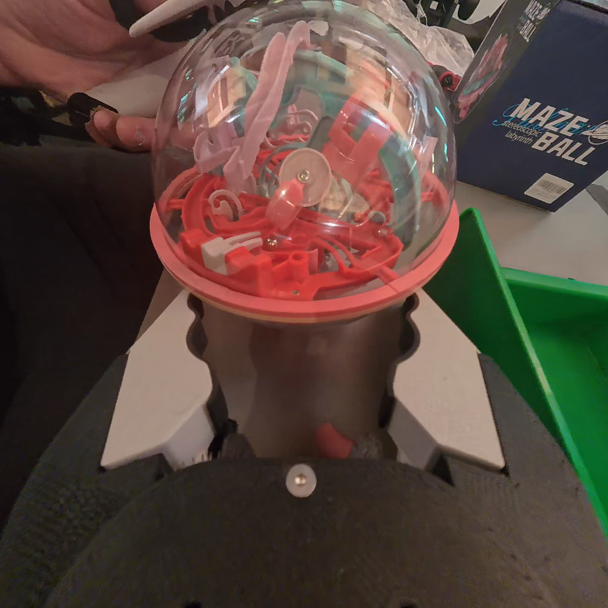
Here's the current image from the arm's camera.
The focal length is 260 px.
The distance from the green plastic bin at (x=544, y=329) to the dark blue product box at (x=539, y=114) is 23.4 centimetres.
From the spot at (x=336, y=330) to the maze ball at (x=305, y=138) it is 14.2 centimetres.
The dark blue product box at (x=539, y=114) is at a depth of 27.7 centimetres.
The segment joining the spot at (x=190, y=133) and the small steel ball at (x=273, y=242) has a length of 5.2 centimetres.
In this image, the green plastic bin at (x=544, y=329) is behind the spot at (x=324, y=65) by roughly 15.4 centimetres.
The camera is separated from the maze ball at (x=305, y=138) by 8.9 centimetres.
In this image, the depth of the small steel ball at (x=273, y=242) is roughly 9.0 centimetres.
